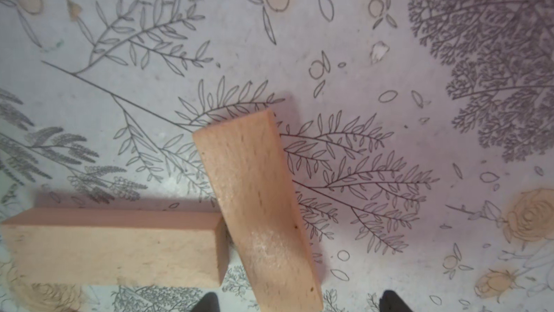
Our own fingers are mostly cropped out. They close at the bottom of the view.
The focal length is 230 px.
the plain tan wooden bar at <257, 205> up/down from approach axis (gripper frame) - Up: 0.04 metres
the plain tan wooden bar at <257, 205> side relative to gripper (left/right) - Left
